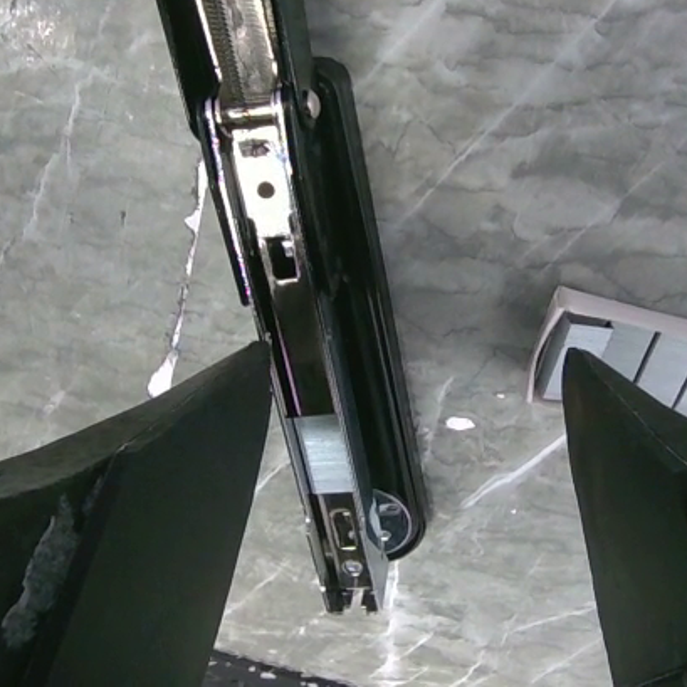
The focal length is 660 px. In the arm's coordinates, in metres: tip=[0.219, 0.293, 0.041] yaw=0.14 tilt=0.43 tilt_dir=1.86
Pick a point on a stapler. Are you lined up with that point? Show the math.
Stapler: pixel (360, 318)
Going straight down, the gripper lands at: (427, 301)
Error right in the image ~ -0.016 m
Error up in the image ~ 0.001 m
Image right, in the arm's axes = (cos(yaw), sin(yaw)) = (cos(0.14), sin(0.14)) = (0.990, 0.140)
Image up, in the arm's axes = (-sin(yaw), cos(yaw)) = (-0.140, 0.990)
Move = error right * image right + error up * image up = -0.016 * (0.990, 0.140) + 0.001 * (-0.140, 0.990) = (-0.016, -0.001) m
Target = tip + move = (0.219, 0.293) + (-0.016, -0.001) = (0.203, 0.292) m
Length of the move = sqrt((-0.016)**2 + (-0.001)**2) = 0.016 m
Lined up (within 0.02 m)? 0.016 < 0.02, so yes
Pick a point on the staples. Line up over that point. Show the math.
Staples: pixel (319, 461)
Going straight down, the gripper lands at: (427, 301)
Error right in the image ~ -0.025 m
Error up in the image ~ -0.032 m
Image right, in the arm's axes = (cos(yaw), sin(yaw)) = (cos(0.14), sin(0.14)) = (0.990, 0.140)
Image up, in the arm's axes = (-sin(yaw), cos(yaw)) = (-0.140, 0.990)
Move = error right * image right + error up * image up = -0.025 * (0.990, 0.140) + (-0.032) * (-0.140, 0.990) = (-0.020, -0.035) m
Target = tip + move = (0.219, 0.293) + (-0.020, -0.035) = (0.199, 0.258) m
Length of the move = sqrt((-0.020)**2 + (-0.035)**2) = 0.040 m
Lined up before the move (within 0.02 m)? 0.040 >= 0.02, so no
